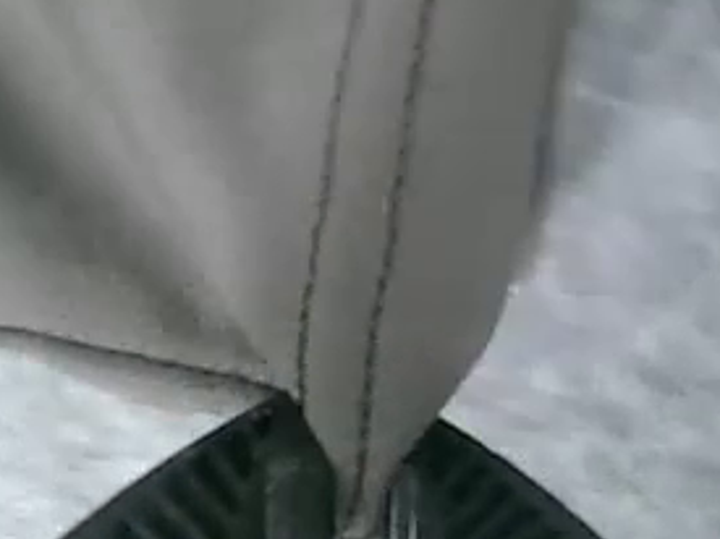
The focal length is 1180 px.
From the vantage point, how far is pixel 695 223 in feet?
0.568

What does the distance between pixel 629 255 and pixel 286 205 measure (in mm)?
53

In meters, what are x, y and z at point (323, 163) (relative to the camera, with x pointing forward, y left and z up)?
(0.163, 0.005, 0.015)

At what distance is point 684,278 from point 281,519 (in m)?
0.084

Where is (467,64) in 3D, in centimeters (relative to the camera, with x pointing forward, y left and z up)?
(15.4, -1.4, 2.7)

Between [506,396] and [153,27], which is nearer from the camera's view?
[153,27]

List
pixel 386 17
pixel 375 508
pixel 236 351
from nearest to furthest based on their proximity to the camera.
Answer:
pixel 375 508
pixel 386 17
pixel 236 351

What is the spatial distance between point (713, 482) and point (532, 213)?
6.2 centimetres

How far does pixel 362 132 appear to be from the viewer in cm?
16.0

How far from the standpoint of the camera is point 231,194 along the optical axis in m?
0.168

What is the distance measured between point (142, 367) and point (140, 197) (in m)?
0.030

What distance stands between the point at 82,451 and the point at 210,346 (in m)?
0.042

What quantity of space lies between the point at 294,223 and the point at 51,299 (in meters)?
0.040

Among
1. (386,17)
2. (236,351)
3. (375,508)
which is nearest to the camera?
(375,508)

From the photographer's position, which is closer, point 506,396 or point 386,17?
point 386,17

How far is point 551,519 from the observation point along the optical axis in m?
0.112

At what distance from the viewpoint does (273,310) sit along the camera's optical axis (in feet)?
0.574

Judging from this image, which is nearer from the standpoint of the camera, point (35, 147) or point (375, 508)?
point (375, 508)

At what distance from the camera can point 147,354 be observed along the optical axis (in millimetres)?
183

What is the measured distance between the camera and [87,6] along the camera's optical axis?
0.157m

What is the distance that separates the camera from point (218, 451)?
4.86 inches

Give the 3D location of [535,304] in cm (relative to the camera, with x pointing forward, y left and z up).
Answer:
(18.3, -2.7, -0.6)

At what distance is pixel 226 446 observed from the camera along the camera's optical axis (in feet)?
0.410
